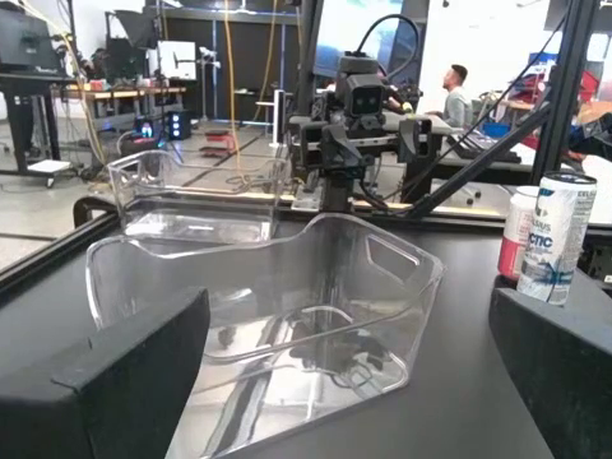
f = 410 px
Prompt: Find the depth of the spot at pixel 267,27. In feet, please. Tell me briefly.
Response: About 13.4 feet.

Prompt: Find the depth of the spot at pixel 35,89. In feet, please. Tell me briefly.
Response: About 12.5 feet.

Prompt: Find the depth of the spot at pixel 242,80. In feet, please. Tell me briefly.
Response: About 14.0 feet.

Prompt: Find the depth of the spot at pixel 120,41. In feet, please. Tell me briefly.
Response: About 13.0 feet.

